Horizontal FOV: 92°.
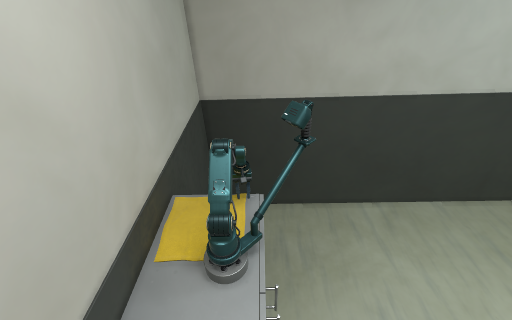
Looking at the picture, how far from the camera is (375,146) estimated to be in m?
1.913

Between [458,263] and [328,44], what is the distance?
1.740 meters

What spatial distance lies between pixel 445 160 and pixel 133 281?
89.34 inches

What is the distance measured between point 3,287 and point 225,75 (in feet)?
4.768

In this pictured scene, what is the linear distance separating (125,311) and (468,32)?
2161 mm

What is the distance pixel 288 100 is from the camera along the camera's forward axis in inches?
67.36

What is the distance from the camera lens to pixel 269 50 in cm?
153.8

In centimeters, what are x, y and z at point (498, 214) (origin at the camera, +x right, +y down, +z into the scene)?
(203.5, 45.7, 208.9)

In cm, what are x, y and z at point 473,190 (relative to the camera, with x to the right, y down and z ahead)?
(188.1, 26.4, 215.4)

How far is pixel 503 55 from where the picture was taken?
5.051 feet

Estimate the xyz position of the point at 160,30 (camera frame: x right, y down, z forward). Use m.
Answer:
(-0.411, -0.558, 1.072)

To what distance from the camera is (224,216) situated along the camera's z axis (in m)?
0.713

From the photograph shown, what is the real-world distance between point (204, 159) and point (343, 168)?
111.5 cm

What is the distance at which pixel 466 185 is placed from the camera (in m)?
2.123

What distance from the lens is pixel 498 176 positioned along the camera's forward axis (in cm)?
206.4

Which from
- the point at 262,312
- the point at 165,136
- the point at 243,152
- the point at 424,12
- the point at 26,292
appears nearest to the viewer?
the point at 26,292

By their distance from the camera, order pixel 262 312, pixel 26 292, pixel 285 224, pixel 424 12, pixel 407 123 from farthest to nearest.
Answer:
pixel 285 224, pixel 407 123, pixel 424 12, pixel 262 312, pixel 26 292

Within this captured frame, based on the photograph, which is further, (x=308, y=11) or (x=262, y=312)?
(x=308, y=11)

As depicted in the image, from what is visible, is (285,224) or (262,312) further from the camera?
(285,224)

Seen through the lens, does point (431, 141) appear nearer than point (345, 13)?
No

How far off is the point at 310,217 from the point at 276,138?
2.504ft

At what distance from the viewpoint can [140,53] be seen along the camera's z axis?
2.919ft

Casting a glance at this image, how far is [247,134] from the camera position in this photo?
1.865 m
